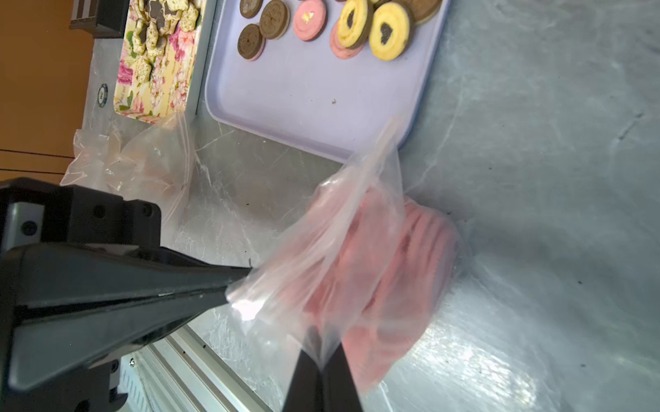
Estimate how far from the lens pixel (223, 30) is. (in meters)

The camera is 0.271 m from pixel (223, 30).

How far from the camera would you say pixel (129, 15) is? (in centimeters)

Depth: 38.9 cm.

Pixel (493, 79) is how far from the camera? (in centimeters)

Somewhere near 15.1 cm.

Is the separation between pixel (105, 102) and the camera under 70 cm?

Yes

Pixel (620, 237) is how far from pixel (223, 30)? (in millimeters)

approx 334 mm

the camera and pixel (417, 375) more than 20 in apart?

No

